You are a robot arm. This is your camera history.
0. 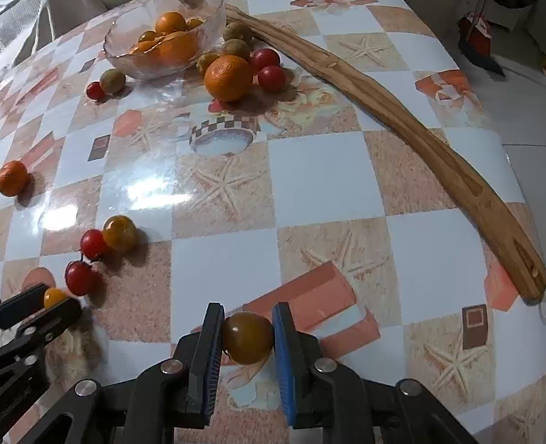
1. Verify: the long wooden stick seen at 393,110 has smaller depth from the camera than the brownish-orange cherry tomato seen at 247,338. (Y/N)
N
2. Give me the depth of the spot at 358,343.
13.8 centimeters
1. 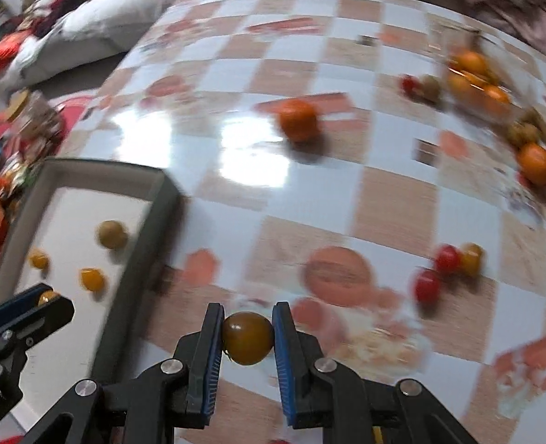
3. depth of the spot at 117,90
33.8 centimeters
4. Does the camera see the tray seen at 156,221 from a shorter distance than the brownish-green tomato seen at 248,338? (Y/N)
N
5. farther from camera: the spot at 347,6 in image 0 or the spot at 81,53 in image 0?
the spot at 81,53 in image 0
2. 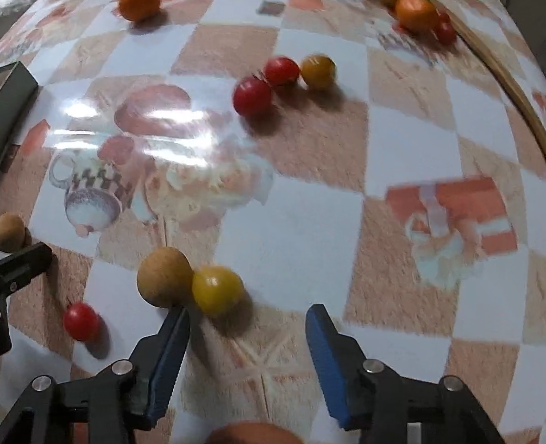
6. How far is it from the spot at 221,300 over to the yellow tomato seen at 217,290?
0.4 centimeters
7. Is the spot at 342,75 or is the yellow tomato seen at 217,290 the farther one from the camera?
the spot at 342,75
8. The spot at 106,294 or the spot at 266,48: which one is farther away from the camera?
the spot at 266,48
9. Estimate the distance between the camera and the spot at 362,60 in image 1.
27.3 centimeters
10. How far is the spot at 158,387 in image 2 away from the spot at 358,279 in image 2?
9.9 centimeters
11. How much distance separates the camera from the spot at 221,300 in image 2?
11.1 centimeters
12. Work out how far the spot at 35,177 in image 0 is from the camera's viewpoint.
21.2 centimeters
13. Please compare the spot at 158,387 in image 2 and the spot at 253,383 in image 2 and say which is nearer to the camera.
the spot at 158,387 in image 2
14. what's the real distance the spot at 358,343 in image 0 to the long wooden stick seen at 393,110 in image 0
15.2 centimeters
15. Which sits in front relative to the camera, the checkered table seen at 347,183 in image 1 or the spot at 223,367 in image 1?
the spot at 223,367 in image 1
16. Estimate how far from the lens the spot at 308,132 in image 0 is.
18.9 centimeters
